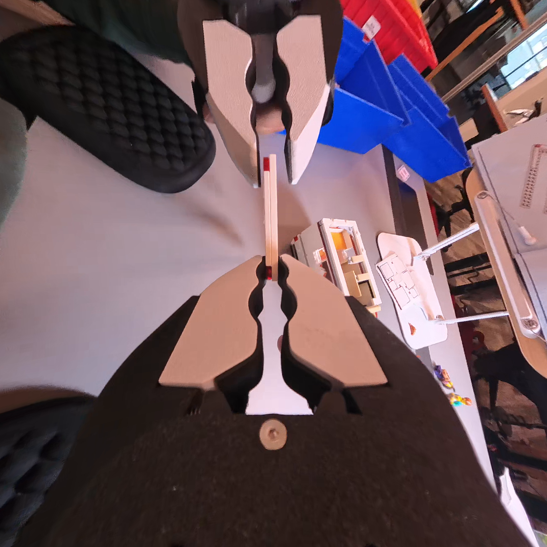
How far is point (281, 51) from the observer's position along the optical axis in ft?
0.422

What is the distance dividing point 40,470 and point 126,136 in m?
0.266

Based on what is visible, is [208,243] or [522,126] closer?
[208,243]

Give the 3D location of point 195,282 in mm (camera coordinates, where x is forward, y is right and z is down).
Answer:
(238, -80, 9)

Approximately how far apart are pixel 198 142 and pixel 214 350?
272 mm

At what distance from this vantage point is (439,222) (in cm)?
236.8

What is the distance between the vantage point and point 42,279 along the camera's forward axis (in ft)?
0.576

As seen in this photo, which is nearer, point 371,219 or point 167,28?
point 167,28

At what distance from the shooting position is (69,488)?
45mm

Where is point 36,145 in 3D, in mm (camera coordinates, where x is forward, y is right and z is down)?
(199, -206, -111)

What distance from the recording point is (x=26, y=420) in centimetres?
14.0

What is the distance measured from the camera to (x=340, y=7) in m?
0.131

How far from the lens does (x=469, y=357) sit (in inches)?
70.34

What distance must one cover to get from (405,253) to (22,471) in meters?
0.576

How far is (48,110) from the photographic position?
201 millimetres

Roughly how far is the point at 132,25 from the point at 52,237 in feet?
0.684

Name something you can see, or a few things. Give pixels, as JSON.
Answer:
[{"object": "half-built toy house", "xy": [346, 260]}]

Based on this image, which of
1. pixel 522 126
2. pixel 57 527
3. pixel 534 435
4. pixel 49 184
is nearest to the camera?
pixel 57 527
